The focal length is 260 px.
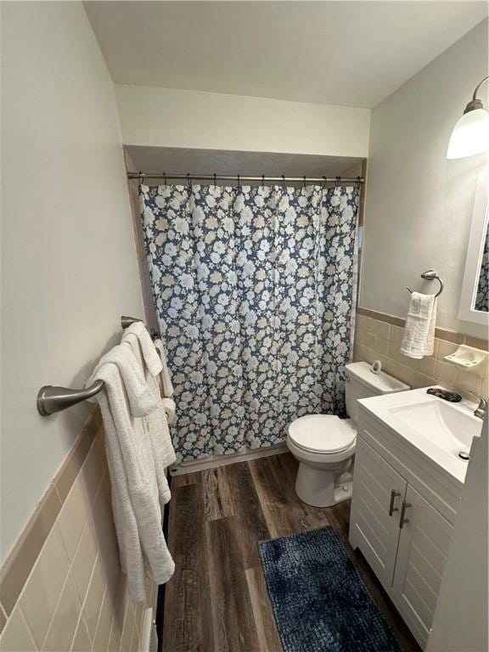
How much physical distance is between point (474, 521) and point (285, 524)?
1340mm

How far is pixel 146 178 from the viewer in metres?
1.52

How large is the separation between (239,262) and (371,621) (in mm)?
1867

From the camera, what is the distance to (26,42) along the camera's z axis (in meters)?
0.53

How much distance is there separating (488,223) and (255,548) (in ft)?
6.32

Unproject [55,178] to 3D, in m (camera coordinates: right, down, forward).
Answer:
(-0.45, -0.35, 0.61)

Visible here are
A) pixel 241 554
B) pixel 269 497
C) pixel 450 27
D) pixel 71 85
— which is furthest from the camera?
pixel 269 497

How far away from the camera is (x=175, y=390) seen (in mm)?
1764

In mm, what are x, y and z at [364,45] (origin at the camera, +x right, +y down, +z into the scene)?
(514, -1202, 1100)

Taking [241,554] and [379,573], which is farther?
[241,554]

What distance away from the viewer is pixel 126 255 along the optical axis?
1.29m

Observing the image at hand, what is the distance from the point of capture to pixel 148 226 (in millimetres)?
1531

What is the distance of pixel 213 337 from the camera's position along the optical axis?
175 cm

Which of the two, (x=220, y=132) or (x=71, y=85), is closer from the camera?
(x=71, y=85)

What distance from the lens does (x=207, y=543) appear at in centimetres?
145

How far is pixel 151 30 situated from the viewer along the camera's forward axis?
100 centimetres

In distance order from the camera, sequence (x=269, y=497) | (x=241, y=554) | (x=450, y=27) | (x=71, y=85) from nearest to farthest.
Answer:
(x=71, y=85) → (x=450, y=27) → (x=241, y=554) → (x=269, y=497)

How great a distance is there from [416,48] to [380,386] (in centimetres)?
162

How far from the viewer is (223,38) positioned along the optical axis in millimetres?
1043

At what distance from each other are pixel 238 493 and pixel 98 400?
5.16ft

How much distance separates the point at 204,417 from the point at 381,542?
46.7 inches

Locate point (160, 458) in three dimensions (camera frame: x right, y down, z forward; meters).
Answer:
(-0.30, 0.48, 0.93)

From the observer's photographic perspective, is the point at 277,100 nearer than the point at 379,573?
No
